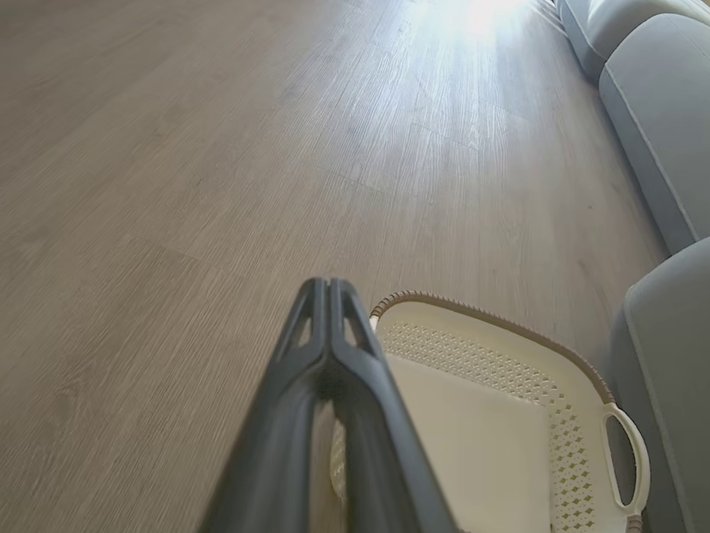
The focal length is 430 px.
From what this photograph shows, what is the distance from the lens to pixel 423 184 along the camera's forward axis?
90.5 centimetres

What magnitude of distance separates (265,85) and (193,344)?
2.194 feet

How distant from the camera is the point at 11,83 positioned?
2.335ft

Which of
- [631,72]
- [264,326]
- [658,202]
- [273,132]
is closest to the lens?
[264,326]

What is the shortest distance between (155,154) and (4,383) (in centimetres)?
42.3

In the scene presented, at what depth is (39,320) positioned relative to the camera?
49.1 cm

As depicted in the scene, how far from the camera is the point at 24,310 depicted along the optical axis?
49.1cm

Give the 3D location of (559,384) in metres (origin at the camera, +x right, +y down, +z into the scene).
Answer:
(0.247, 0.142, 0.534)

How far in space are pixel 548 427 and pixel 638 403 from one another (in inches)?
6.08

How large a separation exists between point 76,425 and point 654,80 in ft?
5.164

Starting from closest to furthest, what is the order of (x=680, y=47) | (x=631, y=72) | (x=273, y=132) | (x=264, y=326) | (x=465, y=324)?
(x=465, y=324), (x=264, y=326), (x=273, y=132), (x=680, y=47), (x=631, y=72)

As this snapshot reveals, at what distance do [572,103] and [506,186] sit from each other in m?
0.766

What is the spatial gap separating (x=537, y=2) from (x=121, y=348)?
2846 mm

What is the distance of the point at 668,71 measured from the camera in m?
1.187

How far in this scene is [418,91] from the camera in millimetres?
1182

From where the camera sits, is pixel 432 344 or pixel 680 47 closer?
pixel 432 344

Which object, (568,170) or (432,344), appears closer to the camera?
(432,344)

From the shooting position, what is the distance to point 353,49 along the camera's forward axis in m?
1.222

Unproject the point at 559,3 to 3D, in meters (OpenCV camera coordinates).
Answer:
(1.096, -1.409, 2.210)

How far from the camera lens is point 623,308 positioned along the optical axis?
680 millimetres

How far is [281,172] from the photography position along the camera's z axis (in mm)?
786

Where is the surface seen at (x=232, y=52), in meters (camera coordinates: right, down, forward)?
(-0.299, -0.522, 0.998)

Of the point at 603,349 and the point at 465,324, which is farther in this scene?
the point at 603,349
